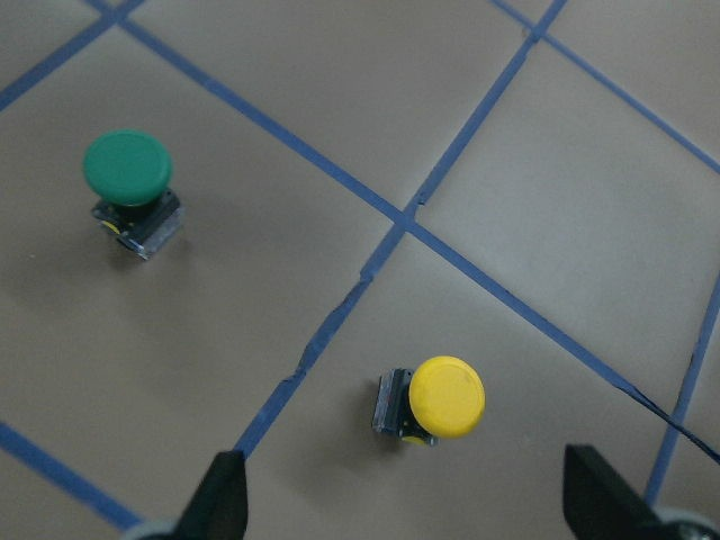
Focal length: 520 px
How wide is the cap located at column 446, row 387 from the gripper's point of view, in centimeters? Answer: 3.6
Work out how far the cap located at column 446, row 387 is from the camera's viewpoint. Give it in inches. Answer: 9.7
